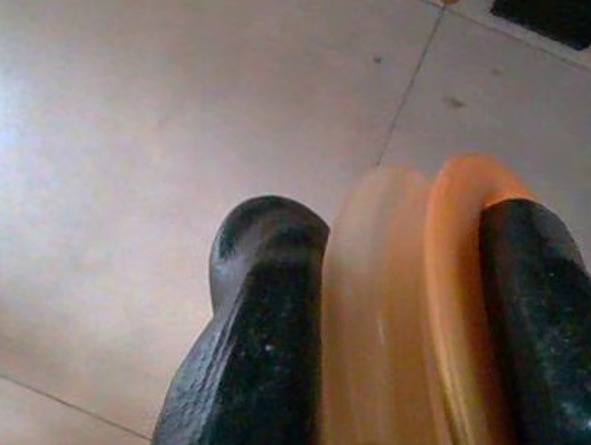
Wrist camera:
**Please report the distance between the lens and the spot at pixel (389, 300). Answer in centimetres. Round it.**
8 cm

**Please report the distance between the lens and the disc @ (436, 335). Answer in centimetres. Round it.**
7 cm

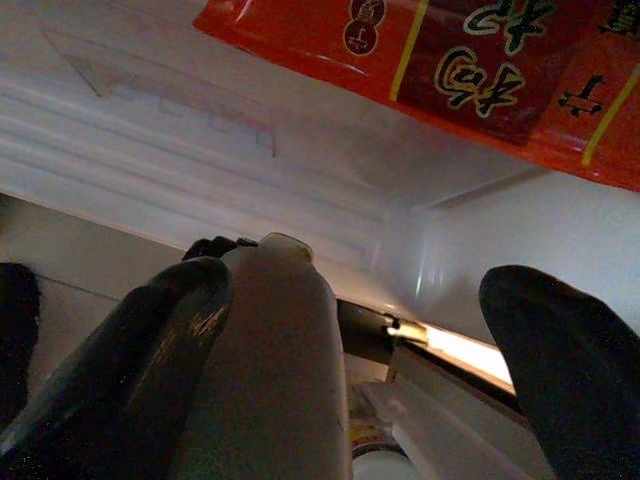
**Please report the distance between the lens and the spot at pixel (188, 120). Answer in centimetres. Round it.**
36 cm

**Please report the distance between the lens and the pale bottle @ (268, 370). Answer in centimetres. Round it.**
10 cm

